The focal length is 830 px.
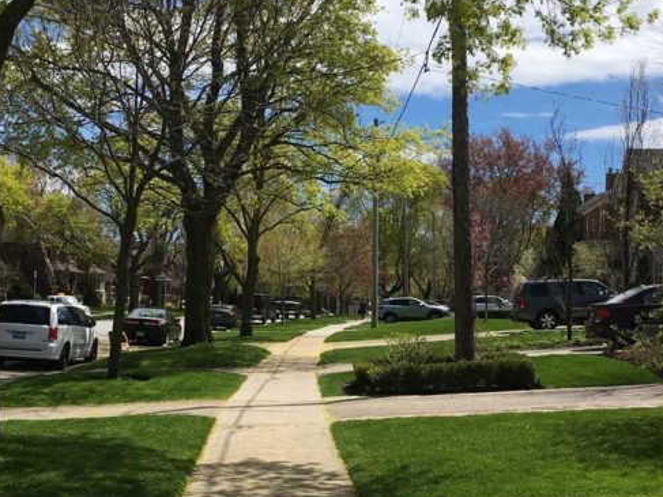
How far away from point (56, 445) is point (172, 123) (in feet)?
28.3

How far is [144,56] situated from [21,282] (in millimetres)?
52340

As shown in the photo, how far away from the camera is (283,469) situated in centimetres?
827

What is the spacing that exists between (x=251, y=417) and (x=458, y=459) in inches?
184

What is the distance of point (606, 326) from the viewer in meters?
19.4

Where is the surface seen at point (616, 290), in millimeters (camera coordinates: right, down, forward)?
(9856, 1463, 28951)

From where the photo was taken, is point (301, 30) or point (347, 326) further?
point (347, 326)

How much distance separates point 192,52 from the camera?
52.8ft

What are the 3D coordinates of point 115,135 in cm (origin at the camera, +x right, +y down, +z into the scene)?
(-458, -239, 1734)

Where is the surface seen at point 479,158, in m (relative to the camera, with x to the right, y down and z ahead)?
(9.28, -5.62, 52.05)

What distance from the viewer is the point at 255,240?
108ft

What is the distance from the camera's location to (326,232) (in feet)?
194

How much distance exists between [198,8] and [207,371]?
26.2ft

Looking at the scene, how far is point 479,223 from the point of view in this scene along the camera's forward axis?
47.1 m

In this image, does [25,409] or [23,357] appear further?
[23,357]

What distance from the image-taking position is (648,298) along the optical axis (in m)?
18.9

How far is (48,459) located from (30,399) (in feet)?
22.1

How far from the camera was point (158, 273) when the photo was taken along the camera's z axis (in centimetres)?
6014

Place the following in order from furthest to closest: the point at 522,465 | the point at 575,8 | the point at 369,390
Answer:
the point at 369,390, the point at 575,8, the point at 522,465

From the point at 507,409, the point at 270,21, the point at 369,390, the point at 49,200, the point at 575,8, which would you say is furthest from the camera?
the point at 49,200

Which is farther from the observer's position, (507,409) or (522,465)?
(507,409)

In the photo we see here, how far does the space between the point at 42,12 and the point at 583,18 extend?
10.3 meters

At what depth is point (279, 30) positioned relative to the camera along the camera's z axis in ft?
59.1
